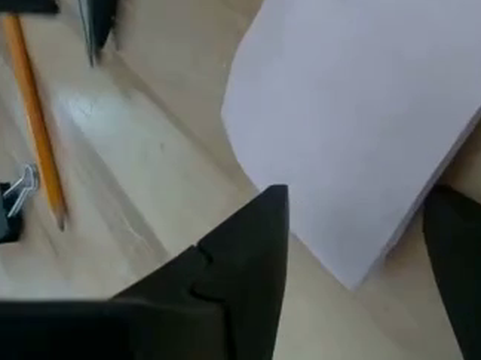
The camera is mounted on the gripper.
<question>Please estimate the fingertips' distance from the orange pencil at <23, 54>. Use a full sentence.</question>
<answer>Measured from the fingertips, the orange pencil at <23, 54> is 21.7 centimetres away.</answer>
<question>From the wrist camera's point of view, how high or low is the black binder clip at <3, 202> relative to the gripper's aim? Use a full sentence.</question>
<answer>The vertical component of the black binder clip at <3, 202>'s offset from the gripper axis, in the wrist image, is 8.0 centimetres down.</answer>
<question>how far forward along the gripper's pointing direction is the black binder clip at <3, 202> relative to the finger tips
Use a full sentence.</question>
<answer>In the pointing direction, the distance still to close between the jaws and the black binder clip at <3, 202> is 13.7 centimetres.</answer>
